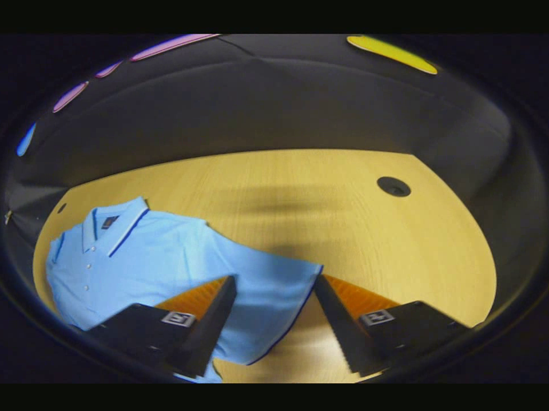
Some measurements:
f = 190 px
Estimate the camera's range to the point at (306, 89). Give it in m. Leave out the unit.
0.235

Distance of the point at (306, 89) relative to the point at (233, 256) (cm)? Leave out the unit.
29.5

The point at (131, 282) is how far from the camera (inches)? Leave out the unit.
6.2

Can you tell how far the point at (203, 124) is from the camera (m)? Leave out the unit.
0.288

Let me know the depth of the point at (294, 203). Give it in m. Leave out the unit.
0.259

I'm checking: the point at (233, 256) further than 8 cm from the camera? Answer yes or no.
Yes.

